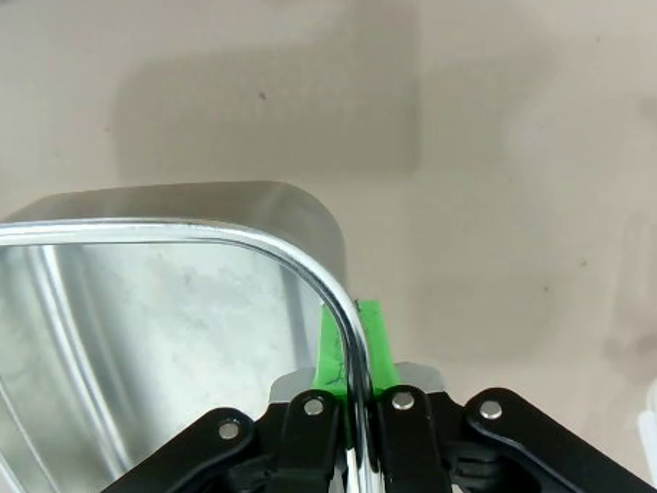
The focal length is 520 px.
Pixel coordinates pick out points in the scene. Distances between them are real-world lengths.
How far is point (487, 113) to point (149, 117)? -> 6.7 inches
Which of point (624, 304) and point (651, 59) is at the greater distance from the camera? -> point (624, 304)
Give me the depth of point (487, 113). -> 9.5 inches
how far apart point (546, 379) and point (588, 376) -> 1.2 inches
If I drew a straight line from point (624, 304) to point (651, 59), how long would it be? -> 5.8 inches
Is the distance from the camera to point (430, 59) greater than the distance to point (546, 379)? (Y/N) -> N
